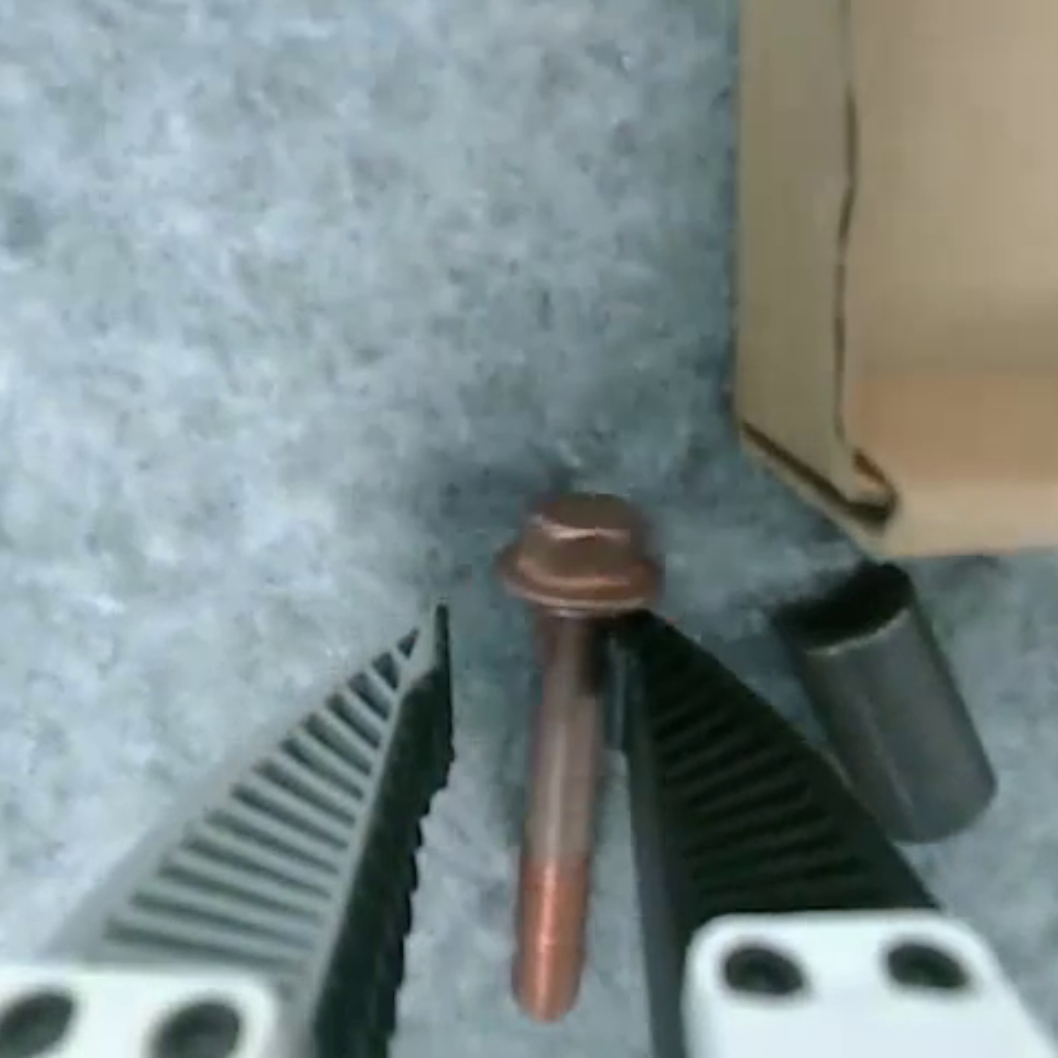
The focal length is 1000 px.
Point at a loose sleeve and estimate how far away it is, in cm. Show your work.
Location: (884, 702)
Opposite edges: (833, 584), (949, 834)
Size in the image = √((949 - 833)² + (834 - 584)²) = 276 px
Actual size ≈ 3.5 cm
Distance from the camera = focal length · actual size / size in the image = 1000 · 3.5 / 276 = 12.7 cm
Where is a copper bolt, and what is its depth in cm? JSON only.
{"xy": [565, 774], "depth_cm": 12.6}
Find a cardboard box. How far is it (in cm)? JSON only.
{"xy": [1045, 455], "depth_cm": 10.2}
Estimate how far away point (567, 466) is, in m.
0.125
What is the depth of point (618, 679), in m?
0.119
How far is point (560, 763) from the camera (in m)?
0.126
